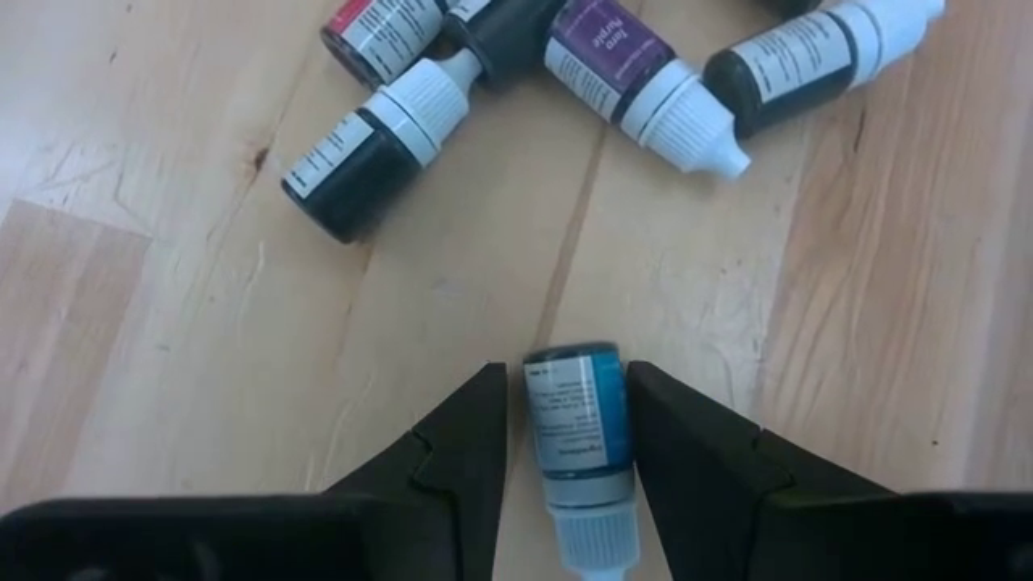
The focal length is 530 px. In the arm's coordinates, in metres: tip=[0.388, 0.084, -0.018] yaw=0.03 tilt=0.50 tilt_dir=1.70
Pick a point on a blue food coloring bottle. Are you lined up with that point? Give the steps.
Blue food coloring bottle: pixel (575, 423)
Going straight down, the gripper lands at: (568, 382)
Error right in the image ≈ 0.001 m
Error up in the image ≈ -0.007 m
Image right, in the arm's axes = (cos(yaw), sin(yaw)) = (cos(0.03), sin(0.03)) = (1.000, 0.030)
Image up, in the arm's axes = (-sin(yaw), cos(yaw)) = (-0.030, 1.000)
Move = error right * image right + error up * image up = 0.001 * (1.000, 0.030) + (-0.007) * (-0.030, 1.000) = (0.001, -0.007) m
New position = tip + move = (0.388, 0.084) + (0.001, -0.007) = (0.389, 0.077) m
Length of the move = sqrt(0.001^2 + (-0.007)^2) = 0.007 m
Lined up (within 0.02 m)? 0.007 < 0.02, so yes
